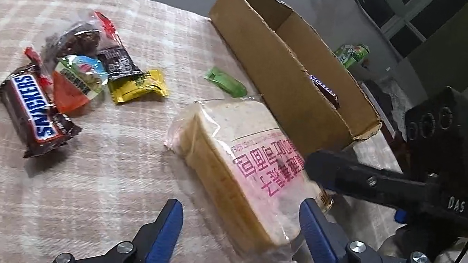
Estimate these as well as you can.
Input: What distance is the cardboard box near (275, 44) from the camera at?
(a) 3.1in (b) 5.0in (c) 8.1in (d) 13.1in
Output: c
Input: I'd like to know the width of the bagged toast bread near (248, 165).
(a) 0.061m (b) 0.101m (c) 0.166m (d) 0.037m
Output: b
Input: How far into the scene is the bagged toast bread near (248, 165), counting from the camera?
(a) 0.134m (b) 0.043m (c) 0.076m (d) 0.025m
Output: a
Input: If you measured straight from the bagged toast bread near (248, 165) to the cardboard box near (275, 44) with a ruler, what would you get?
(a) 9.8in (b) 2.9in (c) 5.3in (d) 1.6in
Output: c
